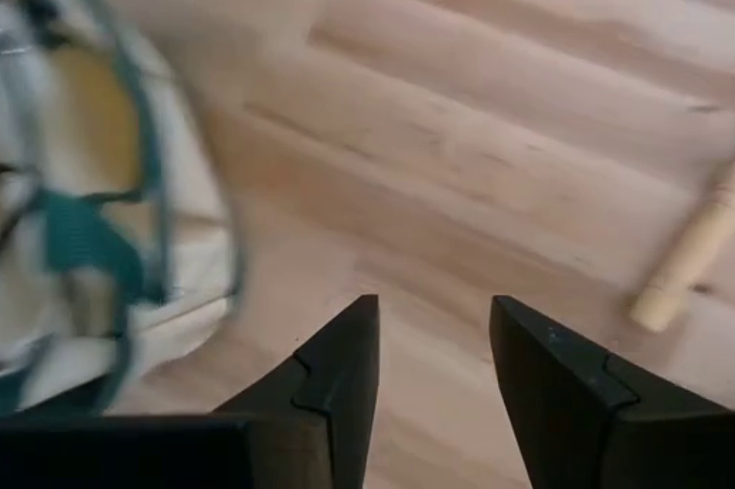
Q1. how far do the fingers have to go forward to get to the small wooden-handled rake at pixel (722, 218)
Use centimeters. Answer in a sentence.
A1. Depth-wise, along the approach, the small wooden-handled rake at pixel (722, 218) lies in front of the fingers by 12.3 centimeters.

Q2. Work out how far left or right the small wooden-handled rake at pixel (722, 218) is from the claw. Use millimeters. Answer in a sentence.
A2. Measured left/right from the fingertips, the small wooden-handled rake at pixel (722, 218) sits 152 millimeters to the right.

